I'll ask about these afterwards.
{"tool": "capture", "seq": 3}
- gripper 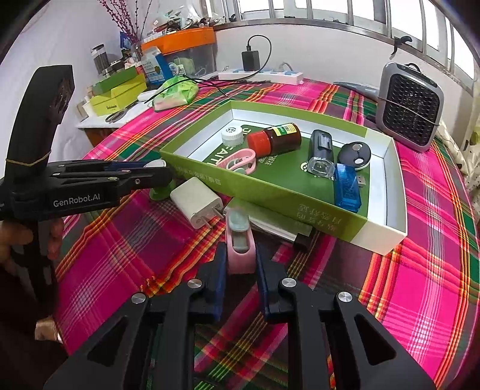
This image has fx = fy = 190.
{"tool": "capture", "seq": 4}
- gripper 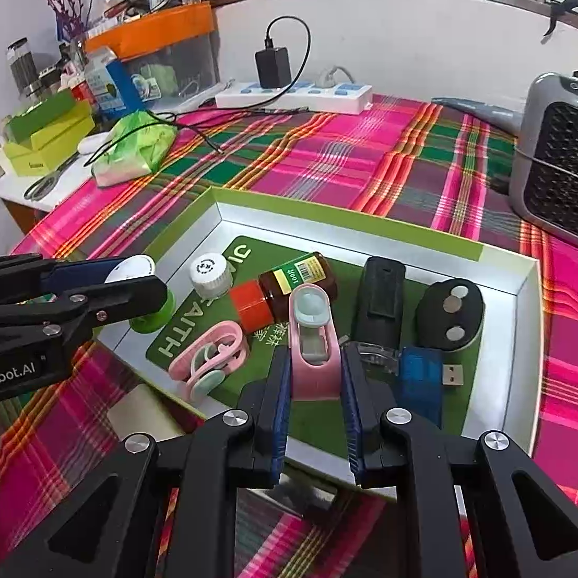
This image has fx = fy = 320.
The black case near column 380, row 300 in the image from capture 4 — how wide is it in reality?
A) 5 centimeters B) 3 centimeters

B

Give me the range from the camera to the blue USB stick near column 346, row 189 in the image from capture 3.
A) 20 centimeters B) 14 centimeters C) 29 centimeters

B

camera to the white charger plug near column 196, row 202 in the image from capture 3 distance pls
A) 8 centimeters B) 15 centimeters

B

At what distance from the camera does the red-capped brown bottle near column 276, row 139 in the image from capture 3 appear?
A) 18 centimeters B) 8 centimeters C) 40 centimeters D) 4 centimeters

A

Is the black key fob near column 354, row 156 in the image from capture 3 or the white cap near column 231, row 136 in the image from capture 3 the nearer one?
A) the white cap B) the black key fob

B

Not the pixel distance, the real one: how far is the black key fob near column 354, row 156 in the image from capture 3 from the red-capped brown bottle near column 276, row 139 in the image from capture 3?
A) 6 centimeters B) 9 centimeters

B

